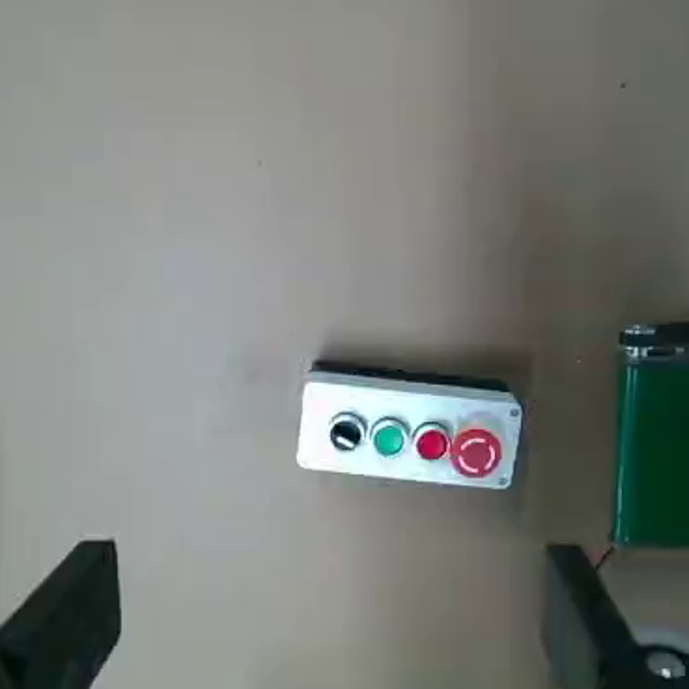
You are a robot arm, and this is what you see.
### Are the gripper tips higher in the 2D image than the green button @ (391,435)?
no

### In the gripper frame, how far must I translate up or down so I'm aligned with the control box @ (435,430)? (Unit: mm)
down by 84

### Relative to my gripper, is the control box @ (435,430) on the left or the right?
right

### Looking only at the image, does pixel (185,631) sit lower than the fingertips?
yes

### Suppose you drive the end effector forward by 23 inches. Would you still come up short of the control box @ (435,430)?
no

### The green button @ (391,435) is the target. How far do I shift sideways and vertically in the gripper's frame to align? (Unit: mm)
right by 14, down by 87

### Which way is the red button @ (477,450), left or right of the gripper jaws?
right

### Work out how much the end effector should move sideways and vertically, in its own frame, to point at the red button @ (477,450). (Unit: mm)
right by 79, down by 97

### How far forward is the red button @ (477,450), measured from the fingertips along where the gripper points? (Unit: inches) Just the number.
15.1

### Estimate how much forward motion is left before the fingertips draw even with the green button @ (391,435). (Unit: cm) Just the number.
39.0

